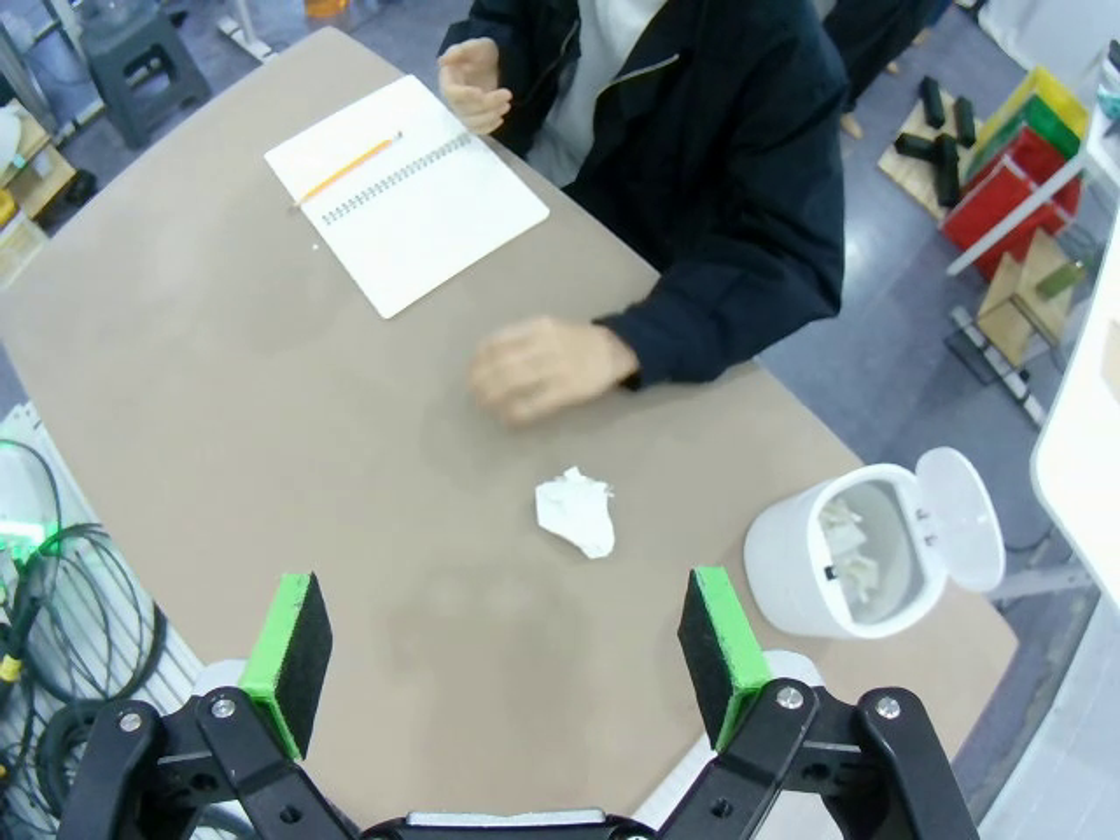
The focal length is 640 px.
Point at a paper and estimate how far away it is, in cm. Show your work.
Pixel: (576, 511)
Edge pixels: (570, 468), (577, 548)
Span in pixels = √((577 - 570)² + (548 - 468)²) = 80 px
Actual span ≈ 7.3 cm
Distance = focal length · actual span / span in pixels = 640 · 7.3 / 80 = 58.4 cm
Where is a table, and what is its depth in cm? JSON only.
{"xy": [212, 403], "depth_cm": 56.6}
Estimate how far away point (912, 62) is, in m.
2.15
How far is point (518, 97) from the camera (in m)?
0.72
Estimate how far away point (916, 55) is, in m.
2.17
